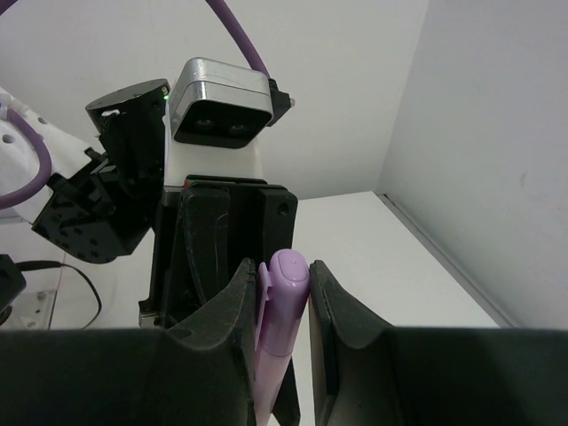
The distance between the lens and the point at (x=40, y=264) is 543 millimeters.
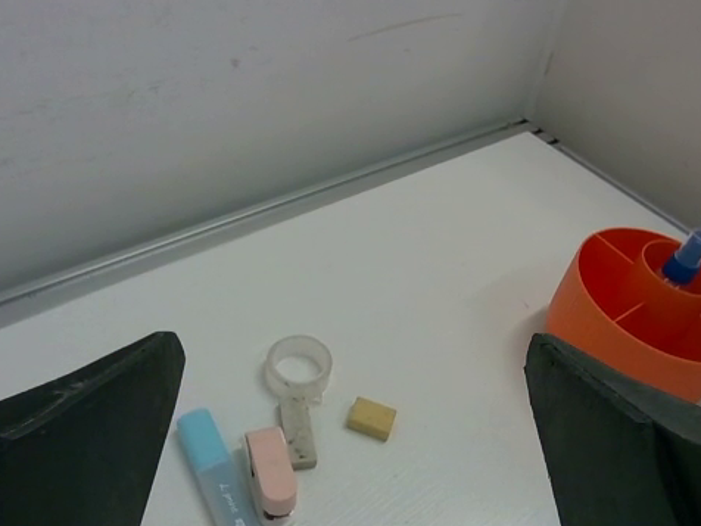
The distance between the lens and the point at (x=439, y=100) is 739 millimeters.
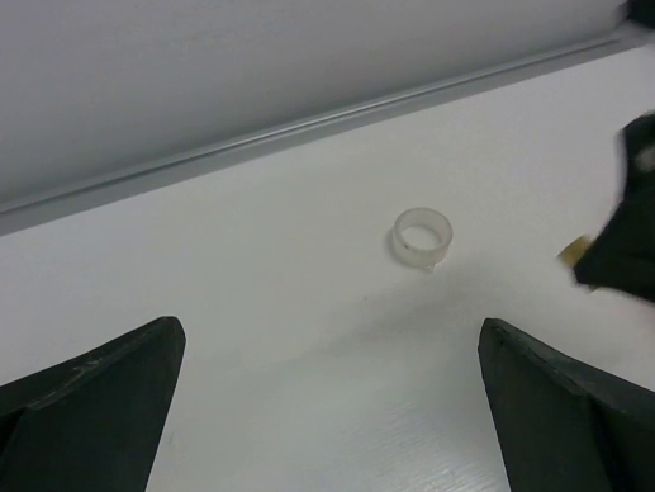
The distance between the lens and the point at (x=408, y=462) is 327 millimeters.
